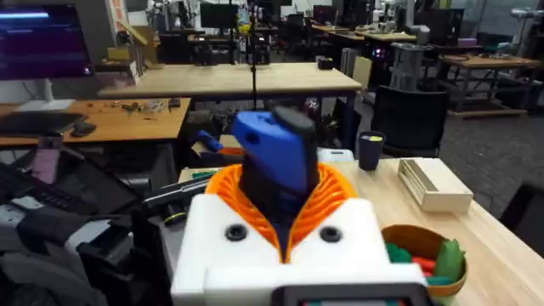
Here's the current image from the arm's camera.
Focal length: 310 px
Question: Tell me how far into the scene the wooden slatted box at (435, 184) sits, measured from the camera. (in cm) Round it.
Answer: About 77 cm from the camera.

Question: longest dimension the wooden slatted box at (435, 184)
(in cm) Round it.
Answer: About 20 cm.

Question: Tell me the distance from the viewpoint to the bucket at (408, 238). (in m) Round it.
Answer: The bucket at (408, 238) sits about 0.57 m away.

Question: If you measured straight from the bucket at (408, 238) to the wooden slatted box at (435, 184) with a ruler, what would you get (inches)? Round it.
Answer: 10 in

